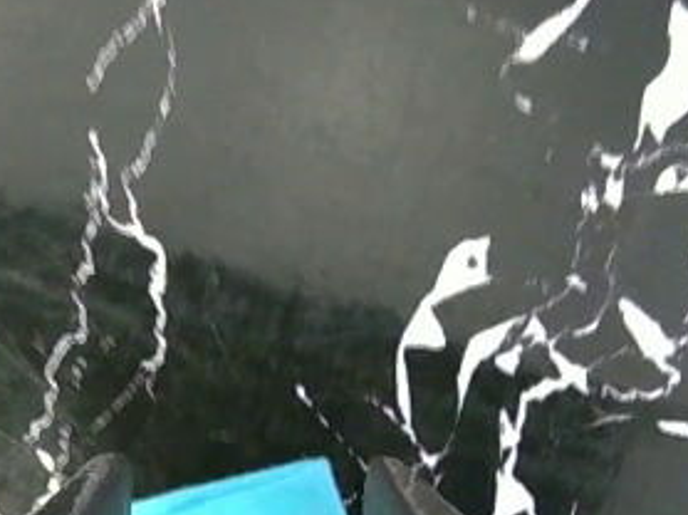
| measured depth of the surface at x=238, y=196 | 6.6 in |
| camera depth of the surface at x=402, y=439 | 6.5 in |
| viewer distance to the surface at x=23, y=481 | 6.3 in |
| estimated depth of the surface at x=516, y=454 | 6.5 in |
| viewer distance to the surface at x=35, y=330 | 6.4 in |
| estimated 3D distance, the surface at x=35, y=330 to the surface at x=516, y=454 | 3.3 in |
